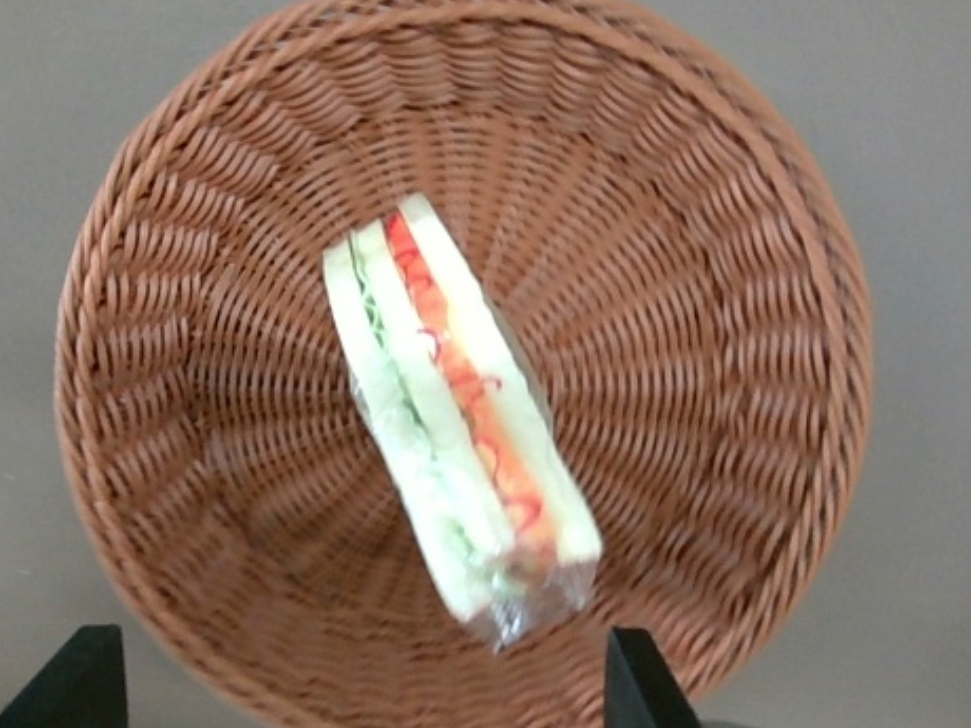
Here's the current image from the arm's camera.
Q1. What translation of the gripper, in its own frame, lands the fingertips on the round reddish-brown basket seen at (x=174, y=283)?
A1. Left by 86 mm / up by 62 mm / forward by 164 mm

Q2. What translation of the gripper, in its own frame, lands the fingertips on the sandwich?
A2. Right by 20 mm / up by 24 mm / forward by 89 mm

